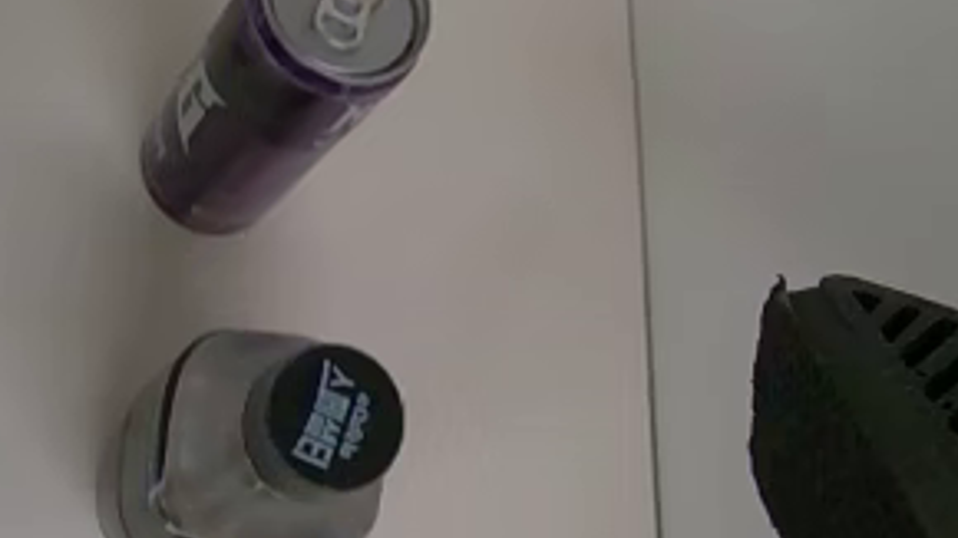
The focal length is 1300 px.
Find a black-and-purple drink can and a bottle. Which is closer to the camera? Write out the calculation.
Black-and-purple drink can: at (325, 24), depth ≈ 38.5 cm
Bottle: at (252, 453), depth ≈ 33.5 cm
Comparison: 33.5 < 38.5
Closer to the camera: bottle
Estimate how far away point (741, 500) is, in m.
0.511
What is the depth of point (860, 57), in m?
0.480
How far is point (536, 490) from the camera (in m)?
0.535
